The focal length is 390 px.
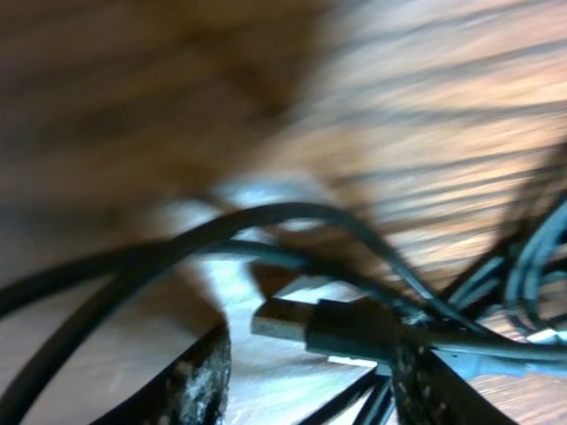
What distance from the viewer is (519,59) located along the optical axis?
0.211 feet

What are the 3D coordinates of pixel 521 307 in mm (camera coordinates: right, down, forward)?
(68, 27, 104)

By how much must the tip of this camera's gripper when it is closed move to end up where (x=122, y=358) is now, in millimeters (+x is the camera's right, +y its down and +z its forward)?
(-47, 2, 2)

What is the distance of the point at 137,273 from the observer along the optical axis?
78 mm

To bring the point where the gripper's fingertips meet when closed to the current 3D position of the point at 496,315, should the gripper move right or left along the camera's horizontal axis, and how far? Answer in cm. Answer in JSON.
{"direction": "right", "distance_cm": 5.6}

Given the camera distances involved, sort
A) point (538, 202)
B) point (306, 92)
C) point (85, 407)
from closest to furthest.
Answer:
point (306, 92), point (538, 202), point (85, 407)

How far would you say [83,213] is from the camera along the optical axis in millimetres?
71

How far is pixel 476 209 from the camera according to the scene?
0.085m

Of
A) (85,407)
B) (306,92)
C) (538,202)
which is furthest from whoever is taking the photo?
(85,407)

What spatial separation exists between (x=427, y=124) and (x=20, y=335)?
0.313 ft

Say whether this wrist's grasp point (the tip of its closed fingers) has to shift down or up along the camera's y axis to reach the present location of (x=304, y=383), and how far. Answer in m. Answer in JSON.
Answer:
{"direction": "down", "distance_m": 0.018}

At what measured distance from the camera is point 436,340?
8.9cm

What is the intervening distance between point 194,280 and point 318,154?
0.038 metres

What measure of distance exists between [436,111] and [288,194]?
0.104 ft

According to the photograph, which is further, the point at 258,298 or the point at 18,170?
the point at 258,298

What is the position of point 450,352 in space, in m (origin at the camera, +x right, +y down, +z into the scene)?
(0.041, 0.034, 0.090)

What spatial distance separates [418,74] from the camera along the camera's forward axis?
0.064m

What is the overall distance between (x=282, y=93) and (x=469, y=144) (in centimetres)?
3.9

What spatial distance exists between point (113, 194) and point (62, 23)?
0.027 meters

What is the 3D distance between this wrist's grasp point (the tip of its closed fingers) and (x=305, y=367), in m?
0.020

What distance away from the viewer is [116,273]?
0.080 meters

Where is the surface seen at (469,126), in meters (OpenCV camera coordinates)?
(0.036, -0.017, 0.071)

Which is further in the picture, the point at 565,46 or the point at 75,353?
the point at 75,353

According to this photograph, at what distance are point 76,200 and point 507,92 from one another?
0.263ft

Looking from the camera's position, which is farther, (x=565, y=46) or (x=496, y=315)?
(x=496, y=315)

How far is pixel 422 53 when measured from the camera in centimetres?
6.2

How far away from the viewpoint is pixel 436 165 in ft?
0.249
